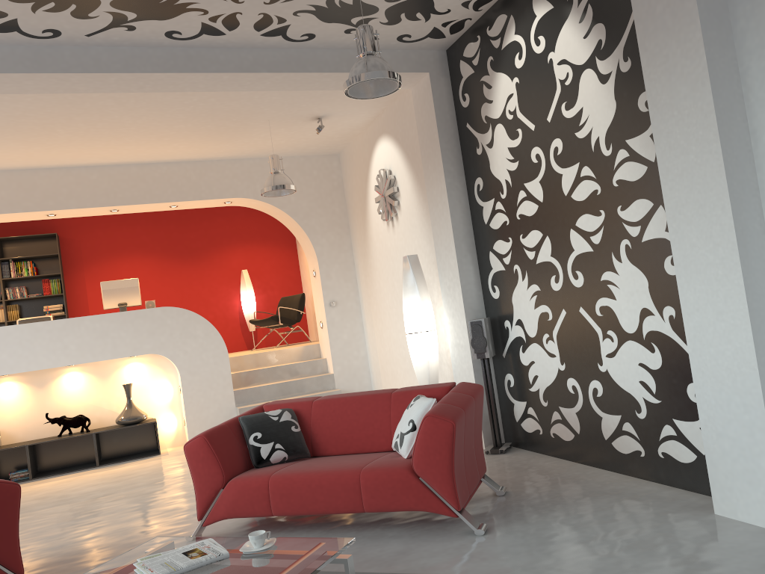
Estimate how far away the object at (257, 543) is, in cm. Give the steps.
Opposite edges: (239, 548), (275, 540)
Physical span ~ 16.7 cm
Apparent span = sqrt((275 - 239)**2 + (548 - 540)**2) = 37 px
Focal length ~ 660 px
Distance = focal length * physical span / apparent span = 660 * 16.7 / 37 = 297.9 cm
